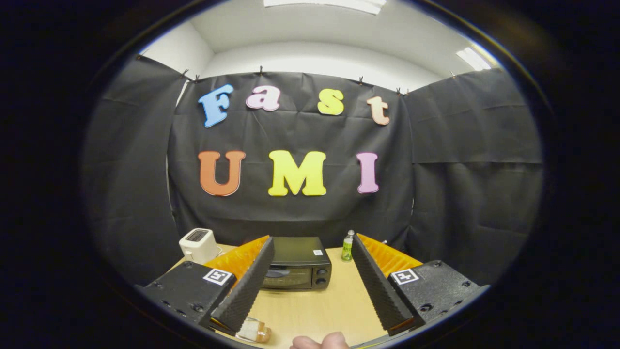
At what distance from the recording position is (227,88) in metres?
0.817

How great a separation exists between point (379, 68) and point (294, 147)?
123.9 centimetres

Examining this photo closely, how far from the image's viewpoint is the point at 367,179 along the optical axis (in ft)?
3.177

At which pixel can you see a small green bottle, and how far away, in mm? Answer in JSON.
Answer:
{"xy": [347, 247], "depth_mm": 652}

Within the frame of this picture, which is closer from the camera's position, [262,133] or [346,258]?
[346,258]

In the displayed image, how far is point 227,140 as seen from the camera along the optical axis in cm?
84.1

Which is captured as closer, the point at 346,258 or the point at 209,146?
the point at 346,258

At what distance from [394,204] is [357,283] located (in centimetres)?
69.8

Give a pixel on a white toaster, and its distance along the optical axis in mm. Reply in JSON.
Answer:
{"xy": [198, 245], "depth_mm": 457}

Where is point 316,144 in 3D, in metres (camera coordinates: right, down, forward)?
(0.010, -0.230, 0.953)

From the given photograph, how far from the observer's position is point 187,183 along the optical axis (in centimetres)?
74.9

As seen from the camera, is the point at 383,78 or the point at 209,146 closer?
the point at 209,146

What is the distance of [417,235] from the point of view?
881 millimetres

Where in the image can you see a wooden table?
[314,310]

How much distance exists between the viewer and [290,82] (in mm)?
925

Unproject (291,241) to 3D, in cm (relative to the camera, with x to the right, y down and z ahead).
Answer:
(-9.5, 31.0, 59.7)

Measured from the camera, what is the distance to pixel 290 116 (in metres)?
0.930

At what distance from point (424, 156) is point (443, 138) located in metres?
0.222

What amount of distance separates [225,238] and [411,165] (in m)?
1.411

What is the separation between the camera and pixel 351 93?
0.992 m

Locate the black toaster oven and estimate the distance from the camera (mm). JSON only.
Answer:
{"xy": [297, 264], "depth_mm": 426}
